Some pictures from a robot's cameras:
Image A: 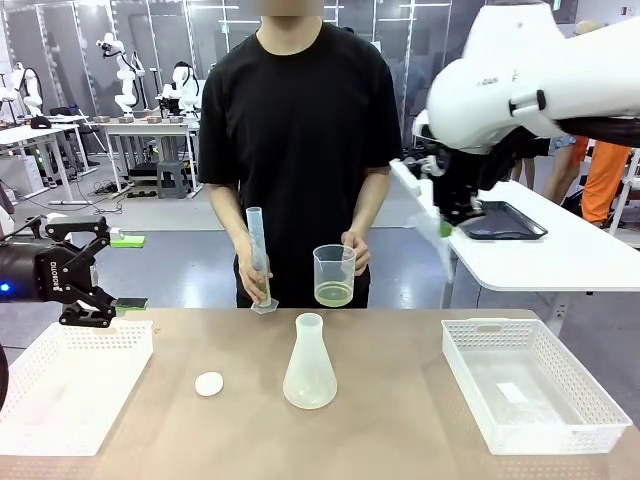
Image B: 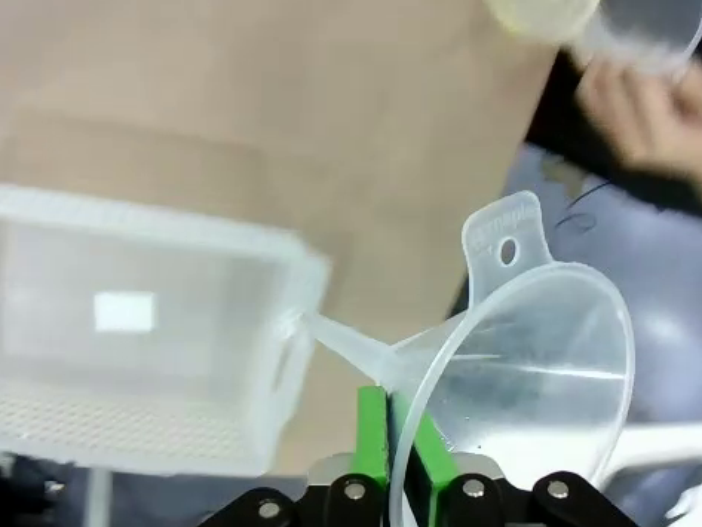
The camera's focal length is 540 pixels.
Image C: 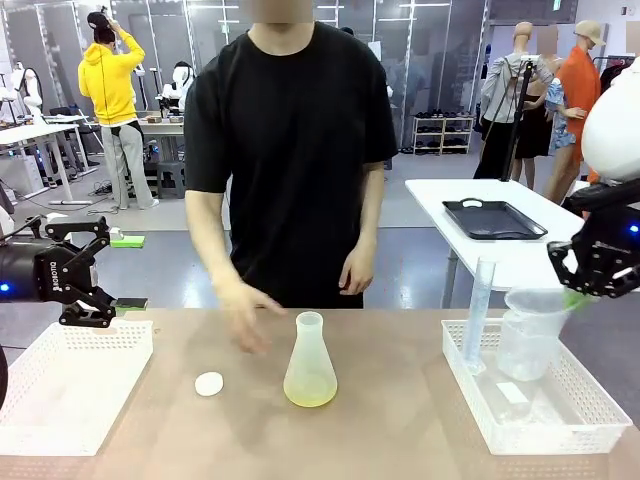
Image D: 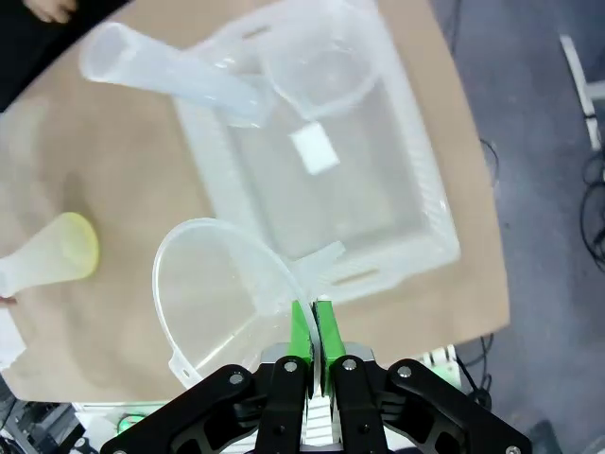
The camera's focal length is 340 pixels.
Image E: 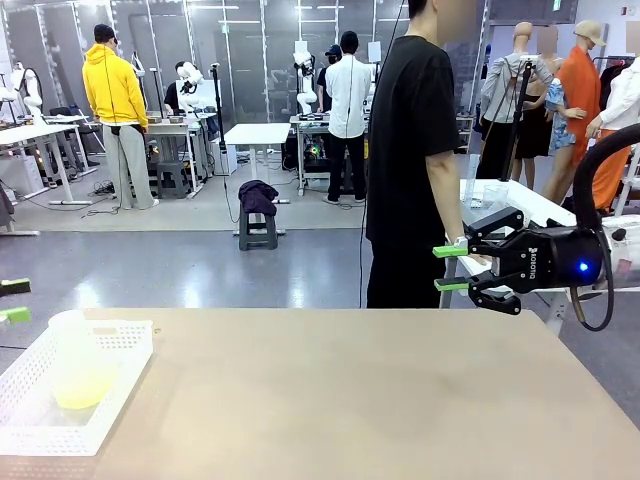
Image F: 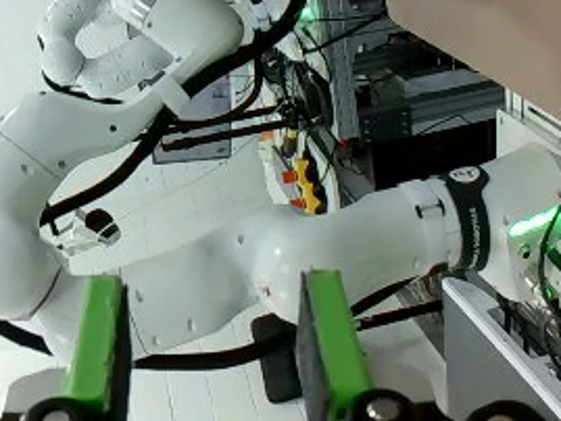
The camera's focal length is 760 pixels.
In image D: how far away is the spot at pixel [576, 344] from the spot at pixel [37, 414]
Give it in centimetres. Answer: I get 306.4 cm.
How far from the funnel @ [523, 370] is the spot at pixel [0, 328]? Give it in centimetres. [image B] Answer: They're about 43.0 cm apart.
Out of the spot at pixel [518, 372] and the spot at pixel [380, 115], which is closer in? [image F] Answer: The closer one is the spot at pixel [518, 372].
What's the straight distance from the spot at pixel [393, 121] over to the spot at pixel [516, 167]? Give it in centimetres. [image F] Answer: Straight line: 113.0 cm.
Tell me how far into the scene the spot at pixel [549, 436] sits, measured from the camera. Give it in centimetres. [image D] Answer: I'd say 127.0 cm.
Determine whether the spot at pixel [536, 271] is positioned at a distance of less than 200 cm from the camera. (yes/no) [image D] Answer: Yes.
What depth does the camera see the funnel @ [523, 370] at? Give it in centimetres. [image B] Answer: The camera is 17.5 cm from the funnel @ [523, 370].
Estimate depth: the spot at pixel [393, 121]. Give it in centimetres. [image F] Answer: About 199.5 cm from the camera.
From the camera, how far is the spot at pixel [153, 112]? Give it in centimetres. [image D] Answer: Roughly 39.3 cm from the viewpoint.
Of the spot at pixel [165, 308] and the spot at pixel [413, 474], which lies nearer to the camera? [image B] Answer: Looks like the spot at pixel [413, 474].
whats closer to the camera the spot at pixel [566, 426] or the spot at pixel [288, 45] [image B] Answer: It's the spot at pixel [566, 426].
